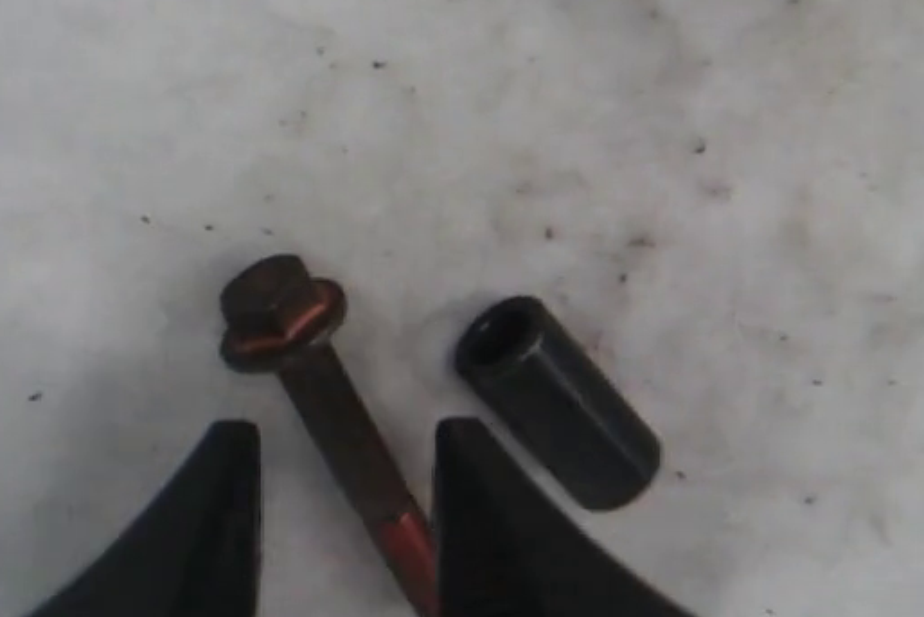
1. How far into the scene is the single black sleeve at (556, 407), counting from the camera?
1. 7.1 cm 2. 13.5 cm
2. 13.5 cm
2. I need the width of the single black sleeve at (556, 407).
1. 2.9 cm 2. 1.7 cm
2. 1.7 cm
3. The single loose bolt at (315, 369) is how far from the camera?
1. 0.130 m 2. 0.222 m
1. 0.130 m
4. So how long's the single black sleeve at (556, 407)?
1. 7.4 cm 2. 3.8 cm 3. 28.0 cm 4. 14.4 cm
2. 3.8 cm
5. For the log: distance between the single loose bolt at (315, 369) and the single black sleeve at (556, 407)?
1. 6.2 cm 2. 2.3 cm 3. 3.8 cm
3. 3.8 cm
